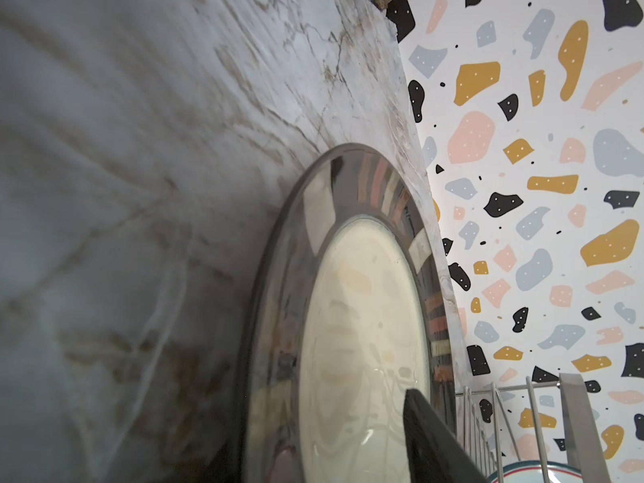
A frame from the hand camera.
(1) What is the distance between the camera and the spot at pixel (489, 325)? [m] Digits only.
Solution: 0.413
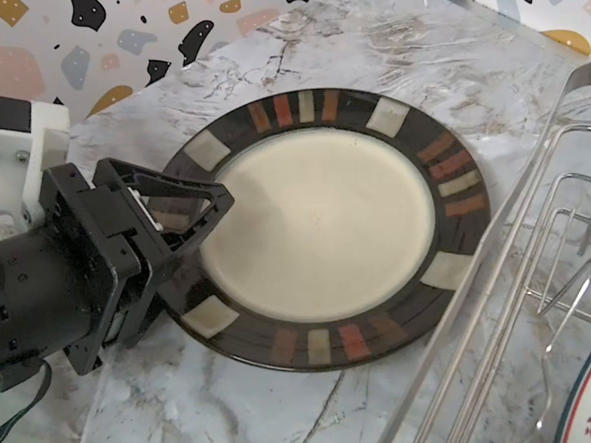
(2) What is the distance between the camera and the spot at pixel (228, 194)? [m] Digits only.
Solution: 0.312
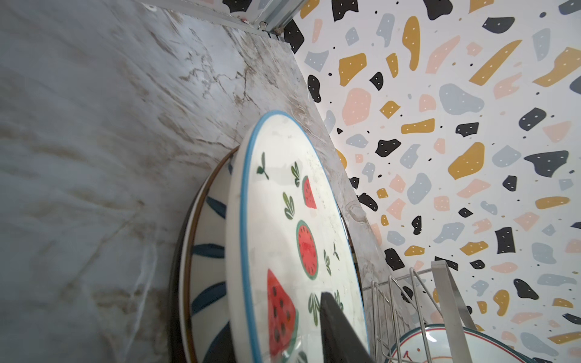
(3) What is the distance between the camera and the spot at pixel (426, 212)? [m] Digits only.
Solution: 0.408
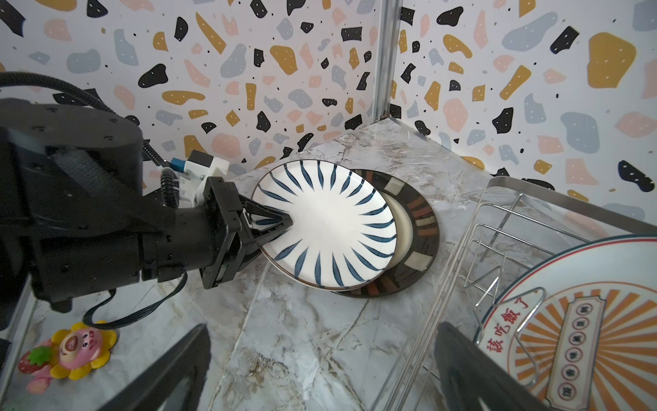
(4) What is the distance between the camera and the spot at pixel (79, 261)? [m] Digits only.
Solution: 0.155
